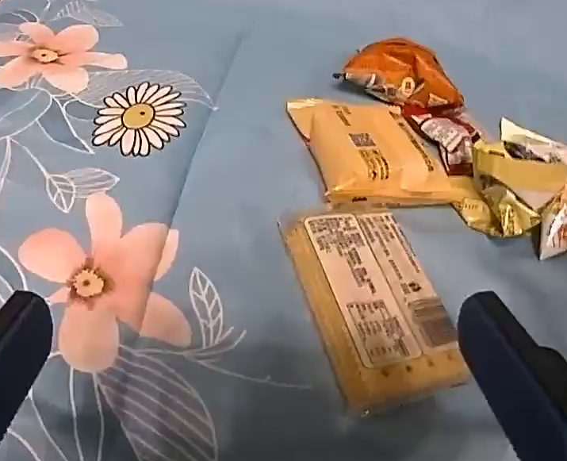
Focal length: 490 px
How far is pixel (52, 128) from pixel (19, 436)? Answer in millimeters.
178 mm
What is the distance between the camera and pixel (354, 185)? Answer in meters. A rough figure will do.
0.24 m
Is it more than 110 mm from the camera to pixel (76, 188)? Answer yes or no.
yes
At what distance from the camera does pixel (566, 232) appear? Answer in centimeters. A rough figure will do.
24 cm
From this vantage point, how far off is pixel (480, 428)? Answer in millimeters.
179 mm
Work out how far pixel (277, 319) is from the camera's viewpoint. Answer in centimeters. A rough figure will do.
20 cm
